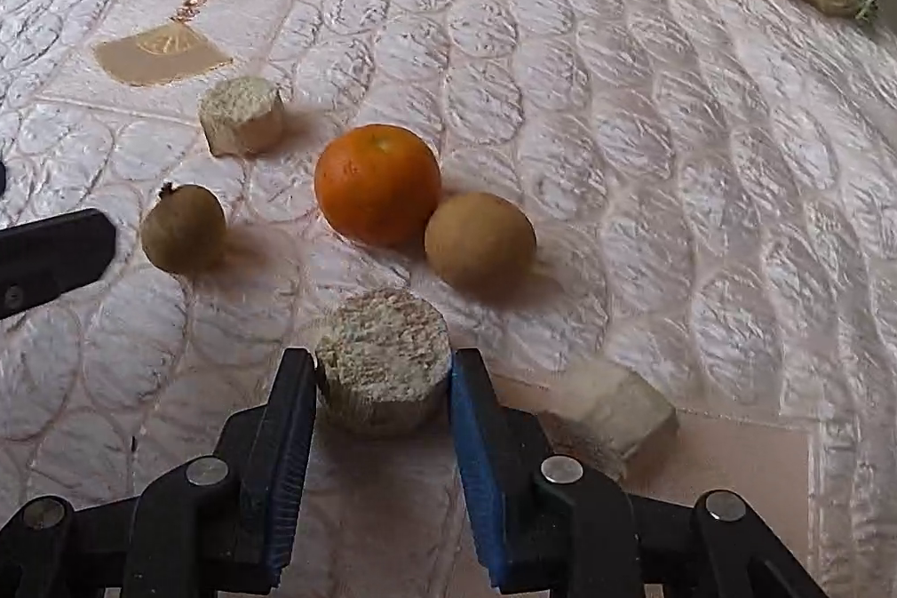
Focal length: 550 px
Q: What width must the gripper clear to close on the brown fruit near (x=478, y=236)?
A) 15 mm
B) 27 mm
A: B)
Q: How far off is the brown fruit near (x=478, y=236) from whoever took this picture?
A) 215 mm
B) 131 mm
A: B)
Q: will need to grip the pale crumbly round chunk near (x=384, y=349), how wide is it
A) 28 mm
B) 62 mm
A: A)
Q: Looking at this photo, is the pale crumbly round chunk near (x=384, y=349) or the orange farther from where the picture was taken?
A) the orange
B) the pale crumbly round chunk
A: A)
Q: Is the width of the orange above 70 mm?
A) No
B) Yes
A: A)
